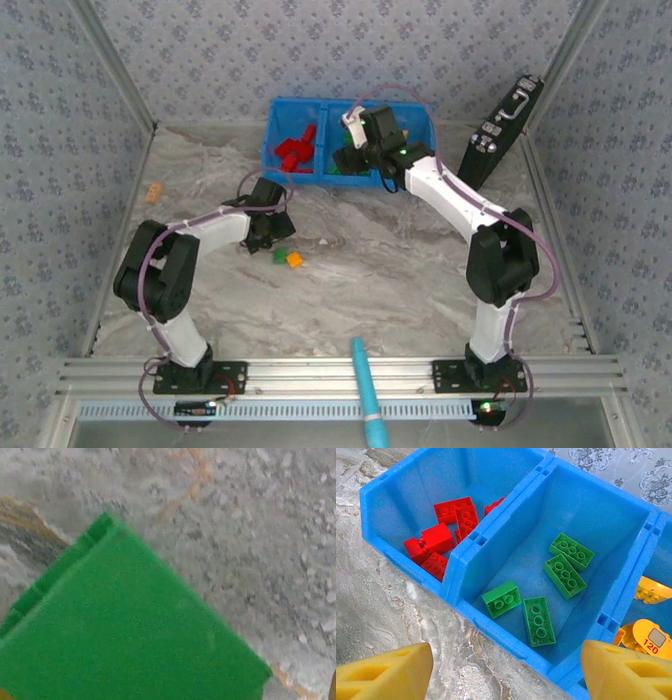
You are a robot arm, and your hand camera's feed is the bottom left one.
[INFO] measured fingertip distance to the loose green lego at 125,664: 2.9 centimeters.
